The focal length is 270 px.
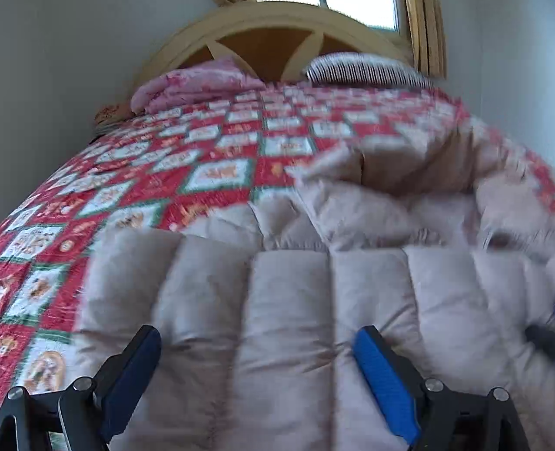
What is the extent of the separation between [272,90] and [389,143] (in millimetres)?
1012

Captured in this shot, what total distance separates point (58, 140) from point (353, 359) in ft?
6.721

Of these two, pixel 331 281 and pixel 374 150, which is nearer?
pixel 331 281

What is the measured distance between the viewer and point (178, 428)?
7.5 cm

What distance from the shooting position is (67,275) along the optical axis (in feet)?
0.707

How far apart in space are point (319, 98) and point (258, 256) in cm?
85.4

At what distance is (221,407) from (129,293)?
0.074 metres

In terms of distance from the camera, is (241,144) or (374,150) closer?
(374,150)

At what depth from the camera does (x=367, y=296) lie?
4.97 inches

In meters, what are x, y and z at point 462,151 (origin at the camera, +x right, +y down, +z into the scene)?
(0.202, -0.085, 0.233)

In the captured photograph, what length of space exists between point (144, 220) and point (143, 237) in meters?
0.149

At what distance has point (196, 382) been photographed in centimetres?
9.2

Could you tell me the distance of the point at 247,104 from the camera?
2.687 feet

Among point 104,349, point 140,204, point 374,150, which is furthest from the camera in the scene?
point 140,204

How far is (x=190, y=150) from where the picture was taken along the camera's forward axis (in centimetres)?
47.2

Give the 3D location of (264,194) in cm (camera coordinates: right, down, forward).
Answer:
(-1.5, -3.5, 29.7)

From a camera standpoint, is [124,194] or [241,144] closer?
[124,194]

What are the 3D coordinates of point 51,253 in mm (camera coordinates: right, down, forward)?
(-288, 27, 252)

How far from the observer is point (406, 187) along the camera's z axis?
0.239m

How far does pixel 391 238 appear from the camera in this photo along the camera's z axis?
0.538ft

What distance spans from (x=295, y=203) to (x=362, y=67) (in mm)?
1206

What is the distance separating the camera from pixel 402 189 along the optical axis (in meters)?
0.239

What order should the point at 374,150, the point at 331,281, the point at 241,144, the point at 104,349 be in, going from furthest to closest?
the point at 241,144
the point at 374,150
the point at 331,281
the point at 104,349
